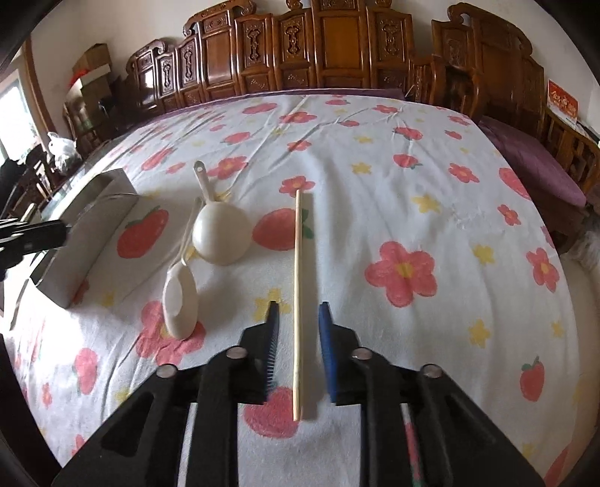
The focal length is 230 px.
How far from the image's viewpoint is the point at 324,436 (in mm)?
97

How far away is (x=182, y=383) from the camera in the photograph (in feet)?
0.22

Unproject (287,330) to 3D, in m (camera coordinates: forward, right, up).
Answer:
(0.141, -0.007, -0.050)

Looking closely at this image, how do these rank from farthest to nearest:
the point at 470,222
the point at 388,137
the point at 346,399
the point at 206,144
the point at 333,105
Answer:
1. the point at 333,105
2. the point at 206,144
3. the point at 388,137
4. the point at 470,222
5. the point at 346,399

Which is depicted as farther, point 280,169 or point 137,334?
point 280,169

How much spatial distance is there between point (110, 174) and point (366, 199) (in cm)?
37.2

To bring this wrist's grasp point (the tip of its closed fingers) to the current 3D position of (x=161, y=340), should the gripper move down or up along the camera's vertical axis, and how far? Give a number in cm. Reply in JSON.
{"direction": "down", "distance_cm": 2.9}

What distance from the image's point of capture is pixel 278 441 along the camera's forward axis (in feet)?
0.32

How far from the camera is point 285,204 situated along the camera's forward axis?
215 millimetres

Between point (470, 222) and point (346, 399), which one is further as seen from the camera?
point (470, 222)

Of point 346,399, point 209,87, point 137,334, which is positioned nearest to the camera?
point 346,399

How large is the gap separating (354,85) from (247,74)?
1.898 ft

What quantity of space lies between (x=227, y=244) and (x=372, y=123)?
0.31 meters

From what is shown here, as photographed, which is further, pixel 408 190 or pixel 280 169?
pixel 280 169

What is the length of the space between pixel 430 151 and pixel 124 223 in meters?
0.43

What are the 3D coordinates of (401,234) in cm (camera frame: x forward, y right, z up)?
(17.7, 8.5, 1.5)

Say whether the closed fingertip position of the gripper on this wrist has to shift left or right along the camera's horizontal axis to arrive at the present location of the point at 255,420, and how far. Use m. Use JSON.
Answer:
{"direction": "left", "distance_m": 0.026}

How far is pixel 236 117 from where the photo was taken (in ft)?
1.38

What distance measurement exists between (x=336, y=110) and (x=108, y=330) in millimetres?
474

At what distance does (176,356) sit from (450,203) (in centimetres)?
27.4

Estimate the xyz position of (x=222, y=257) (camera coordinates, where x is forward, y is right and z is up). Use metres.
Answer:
(0.171, -0.058, -0.004)

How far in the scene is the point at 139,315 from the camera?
0.16 m

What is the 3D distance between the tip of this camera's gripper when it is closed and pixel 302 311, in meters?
0.02

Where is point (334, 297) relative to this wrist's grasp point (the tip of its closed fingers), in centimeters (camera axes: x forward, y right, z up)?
(2.2, 2.3, 0.7)

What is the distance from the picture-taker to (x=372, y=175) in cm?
23.1

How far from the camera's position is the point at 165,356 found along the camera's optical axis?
0.442 feet

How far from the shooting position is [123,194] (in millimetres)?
241
